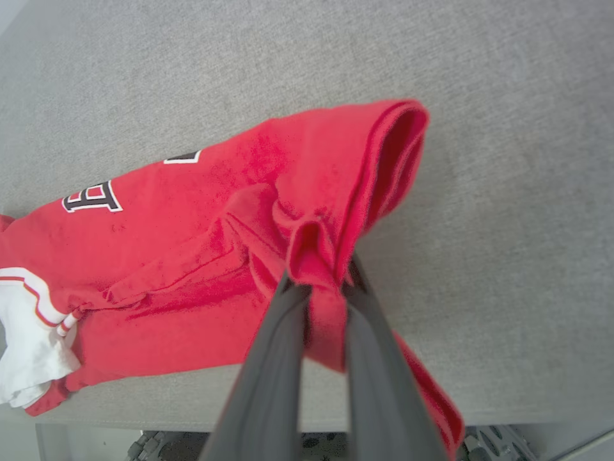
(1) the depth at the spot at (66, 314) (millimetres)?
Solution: The depth is 249 mm.
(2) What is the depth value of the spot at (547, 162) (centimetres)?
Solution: Around 12.8 cm.
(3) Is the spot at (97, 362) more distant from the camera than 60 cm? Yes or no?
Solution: No.
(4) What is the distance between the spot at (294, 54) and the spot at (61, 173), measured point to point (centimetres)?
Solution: I get 22.8 cm.
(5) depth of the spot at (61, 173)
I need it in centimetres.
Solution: It's about 27.0 cm away.
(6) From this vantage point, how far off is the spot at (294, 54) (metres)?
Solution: 0.175 m.
